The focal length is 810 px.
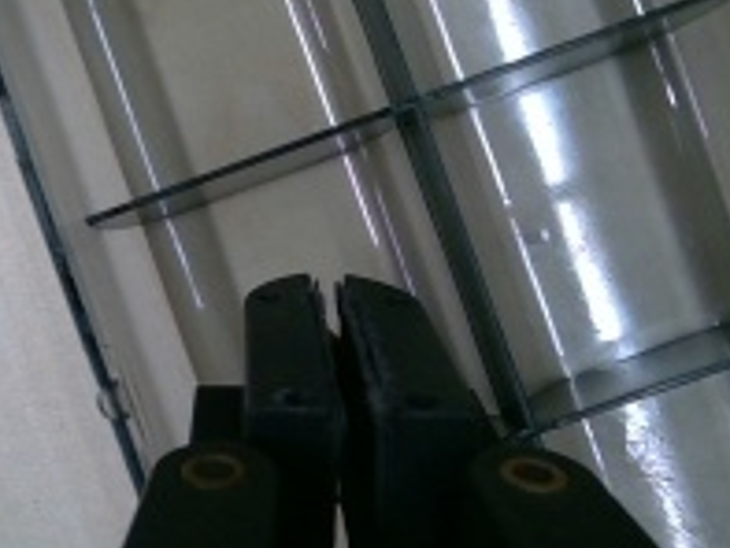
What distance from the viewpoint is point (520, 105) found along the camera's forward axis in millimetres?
166

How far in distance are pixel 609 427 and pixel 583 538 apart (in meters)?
0.111

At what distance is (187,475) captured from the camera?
6.8 cm

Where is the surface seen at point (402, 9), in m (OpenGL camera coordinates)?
(0.007, 0.053, -0.163)

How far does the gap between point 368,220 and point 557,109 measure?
43 mm

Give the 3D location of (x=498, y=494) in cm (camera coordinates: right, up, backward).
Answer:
(1.1, -1.8, -6.8)

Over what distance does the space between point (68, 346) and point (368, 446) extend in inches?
4.00

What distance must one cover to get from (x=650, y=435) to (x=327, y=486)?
4.43 inches

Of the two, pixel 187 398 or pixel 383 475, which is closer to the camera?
pixel 383 475

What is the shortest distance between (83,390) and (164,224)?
38 mm

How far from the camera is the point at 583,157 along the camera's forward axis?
0.549 ft

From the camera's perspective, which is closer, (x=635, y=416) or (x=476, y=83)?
(x=476, y=83)

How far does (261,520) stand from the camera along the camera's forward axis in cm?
6.2

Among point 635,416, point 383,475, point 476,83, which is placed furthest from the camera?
point 635,416

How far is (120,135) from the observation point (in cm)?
15.8

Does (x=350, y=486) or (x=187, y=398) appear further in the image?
(x=187, y=398)

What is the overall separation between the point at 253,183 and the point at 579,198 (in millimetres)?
65

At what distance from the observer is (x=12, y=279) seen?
157 mm

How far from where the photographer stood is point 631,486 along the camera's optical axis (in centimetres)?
17.0

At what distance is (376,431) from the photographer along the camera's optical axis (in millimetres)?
74

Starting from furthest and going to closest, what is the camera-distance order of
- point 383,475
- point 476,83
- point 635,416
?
point 635,416 → point 476,83 → point 383,475

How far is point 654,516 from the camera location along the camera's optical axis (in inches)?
6.72

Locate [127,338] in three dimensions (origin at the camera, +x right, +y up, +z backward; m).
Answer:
(-0.048, -0.013, -0.159)
